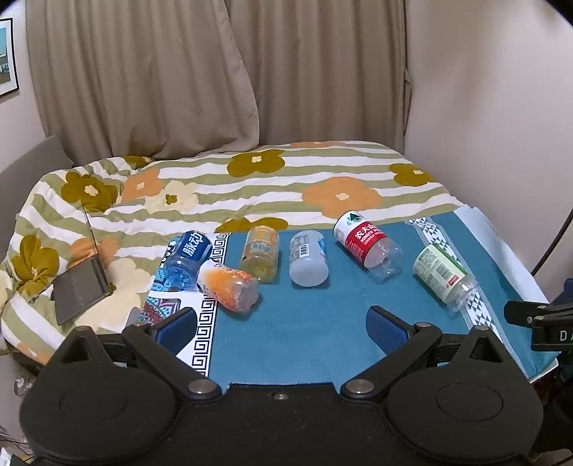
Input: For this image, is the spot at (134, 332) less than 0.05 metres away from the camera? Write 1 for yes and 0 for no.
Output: 0
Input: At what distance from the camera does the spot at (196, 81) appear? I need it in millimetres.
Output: ~1107 millimetres
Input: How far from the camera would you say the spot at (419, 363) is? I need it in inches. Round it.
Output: ~3 inches
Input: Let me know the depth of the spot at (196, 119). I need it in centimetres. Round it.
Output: ~127 centimetres
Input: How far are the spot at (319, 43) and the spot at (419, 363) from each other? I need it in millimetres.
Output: ~1511 millimetres
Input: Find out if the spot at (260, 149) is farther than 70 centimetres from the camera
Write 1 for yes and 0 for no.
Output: 1
